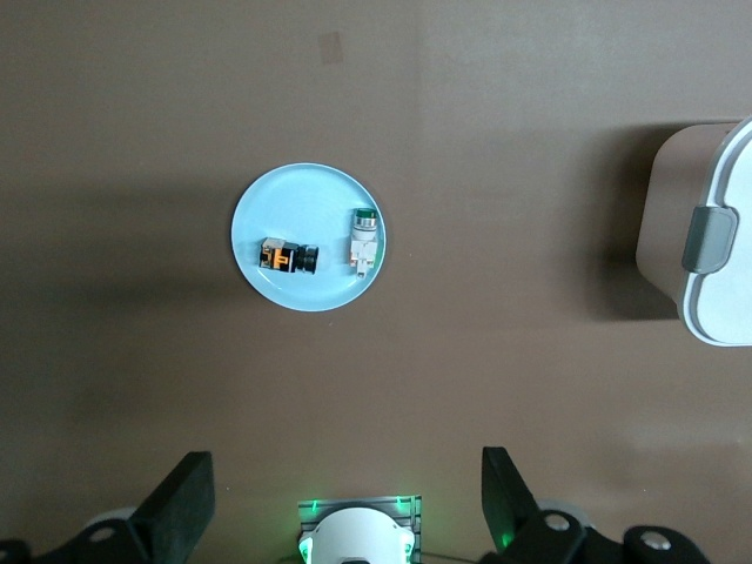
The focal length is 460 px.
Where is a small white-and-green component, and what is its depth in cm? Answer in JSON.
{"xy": [362, 241], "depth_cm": 53.5}
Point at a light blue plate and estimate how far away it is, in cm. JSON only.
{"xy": [308, 200], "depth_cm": 54.8}
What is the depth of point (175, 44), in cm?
48.2
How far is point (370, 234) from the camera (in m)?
0.54
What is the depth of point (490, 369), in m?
0.65
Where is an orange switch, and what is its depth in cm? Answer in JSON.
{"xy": [290, 257], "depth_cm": 53.5}
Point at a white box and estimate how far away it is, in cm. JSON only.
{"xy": [719, 247], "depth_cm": 42.7}
